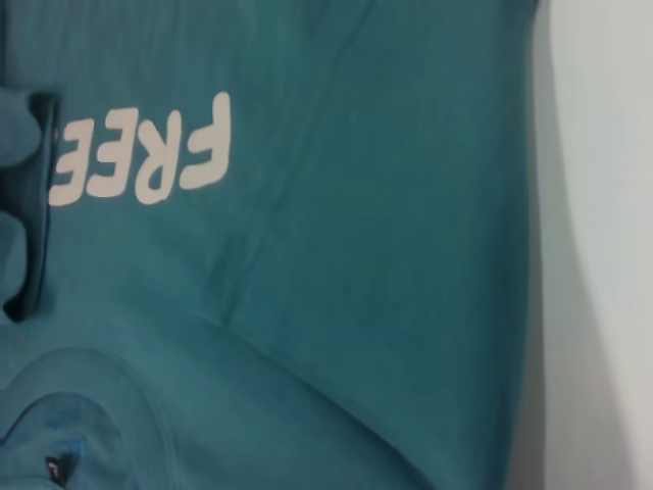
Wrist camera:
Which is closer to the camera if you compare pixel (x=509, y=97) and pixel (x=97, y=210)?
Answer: Pixel (x=509, y=97).
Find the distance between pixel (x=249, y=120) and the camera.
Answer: 0.310 metres.
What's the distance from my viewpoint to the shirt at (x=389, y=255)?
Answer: 0.248 metres.
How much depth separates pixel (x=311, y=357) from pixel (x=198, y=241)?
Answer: 0.054 metres.
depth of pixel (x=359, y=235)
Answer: 0.257 metres.
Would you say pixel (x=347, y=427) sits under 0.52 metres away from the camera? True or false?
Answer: True.
